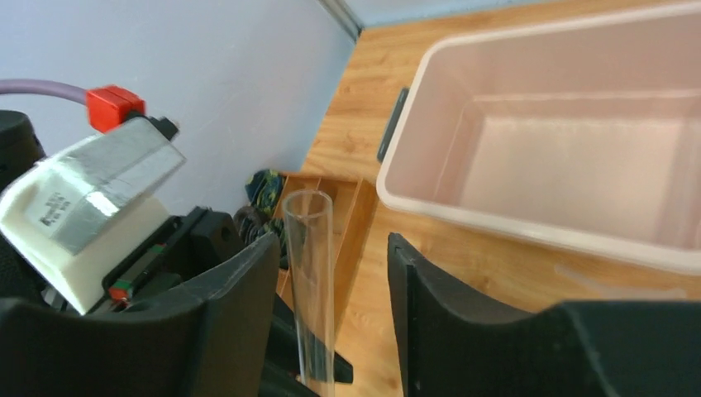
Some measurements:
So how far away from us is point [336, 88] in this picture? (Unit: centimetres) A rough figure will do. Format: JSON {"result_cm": 82}
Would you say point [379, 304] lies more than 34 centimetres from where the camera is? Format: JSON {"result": true}
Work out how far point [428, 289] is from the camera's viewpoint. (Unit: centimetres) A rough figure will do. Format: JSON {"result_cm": 9}
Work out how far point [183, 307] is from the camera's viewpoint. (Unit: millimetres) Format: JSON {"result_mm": 73}
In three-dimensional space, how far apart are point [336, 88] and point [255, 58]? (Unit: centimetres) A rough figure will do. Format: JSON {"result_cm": 22}
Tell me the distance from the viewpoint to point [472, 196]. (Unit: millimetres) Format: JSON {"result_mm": 480}
